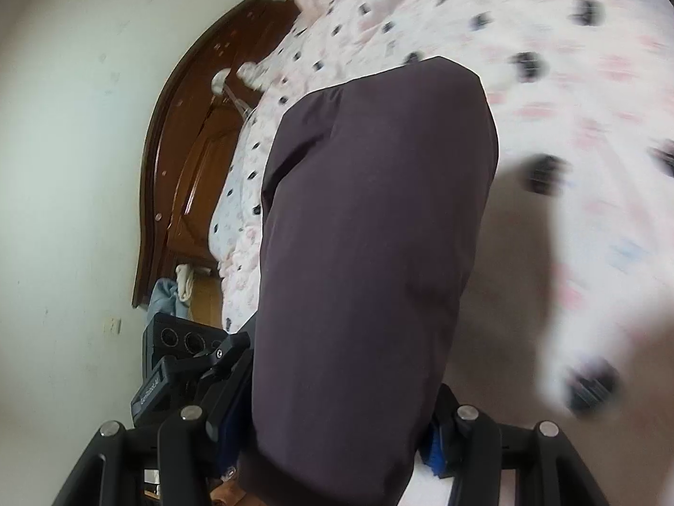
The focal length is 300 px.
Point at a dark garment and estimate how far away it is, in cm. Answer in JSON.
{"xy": [381, 166], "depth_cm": 7.6}
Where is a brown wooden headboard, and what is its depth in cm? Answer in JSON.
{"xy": [193, 131], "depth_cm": 109.8}
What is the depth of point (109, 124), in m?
0.959
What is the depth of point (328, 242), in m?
0.078
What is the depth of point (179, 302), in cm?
100.0
